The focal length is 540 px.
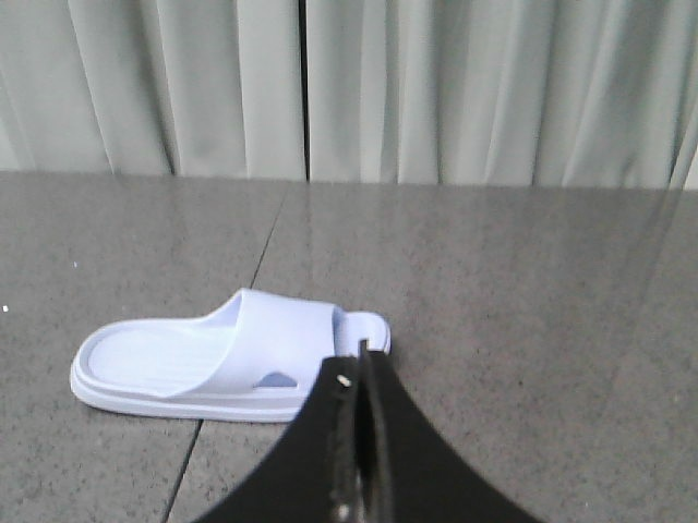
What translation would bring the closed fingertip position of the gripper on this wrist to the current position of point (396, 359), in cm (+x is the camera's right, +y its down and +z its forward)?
(3.9, 6.0, 32.9)

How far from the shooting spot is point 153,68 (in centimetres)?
73.2

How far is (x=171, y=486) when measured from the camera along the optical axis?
340 millimetres

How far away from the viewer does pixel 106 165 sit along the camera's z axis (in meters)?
0.80

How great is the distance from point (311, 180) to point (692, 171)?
0.53 metres

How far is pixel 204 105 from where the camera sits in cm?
75.3

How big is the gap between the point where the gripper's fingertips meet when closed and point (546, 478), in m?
0.29

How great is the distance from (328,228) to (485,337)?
251 mm

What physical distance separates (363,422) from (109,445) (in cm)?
33.4

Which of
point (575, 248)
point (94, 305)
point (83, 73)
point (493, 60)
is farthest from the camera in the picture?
point (83, 73)

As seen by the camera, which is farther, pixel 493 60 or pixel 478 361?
pixel 493 60

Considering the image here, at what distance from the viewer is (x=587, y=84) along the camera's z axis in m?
0.70

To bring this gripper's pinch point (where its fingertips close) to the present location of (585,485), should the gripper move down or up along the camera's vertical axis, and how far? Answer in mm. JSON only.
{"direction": "down", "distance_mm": 118}

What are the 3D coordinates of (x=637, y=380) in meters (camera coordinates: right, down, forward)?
(0.230, 0.104, 0.427)

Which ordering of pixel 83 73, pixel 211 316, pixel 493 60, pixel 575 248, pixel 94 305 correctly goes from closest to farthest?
pixel 211 316 < pixel 94 305 < pixel 575 248 < pixel 493 60 < pixel 83 73

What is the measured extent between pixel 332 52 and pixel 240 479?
52.4cm

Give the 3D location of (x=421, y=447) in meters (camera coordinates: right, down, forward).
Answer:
(0.011, 0.028, 0.077)

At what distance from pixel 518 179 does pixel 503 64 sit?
164 millimetres

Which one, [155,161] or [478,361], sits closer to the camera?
[478,361]

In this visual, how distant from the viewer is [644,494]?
1.112ft

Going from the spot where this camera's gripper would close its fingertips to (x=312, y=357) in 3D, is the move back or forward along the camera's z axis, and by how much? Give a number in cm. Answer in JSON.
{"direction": "forward", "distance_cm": 27.0}

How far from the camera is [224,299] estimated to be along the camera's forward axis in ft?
1.69

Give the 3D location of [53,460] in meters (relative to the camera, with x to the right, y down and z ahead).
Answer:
(-0.191, 0.139, 0.355)

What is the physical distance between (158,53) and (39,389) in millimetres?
479

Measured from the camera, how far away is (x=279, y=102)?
2.421ft

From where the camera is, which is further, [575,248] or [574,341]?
[575,248]

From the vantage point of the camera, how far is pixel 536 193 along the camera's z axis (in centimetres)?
75.1
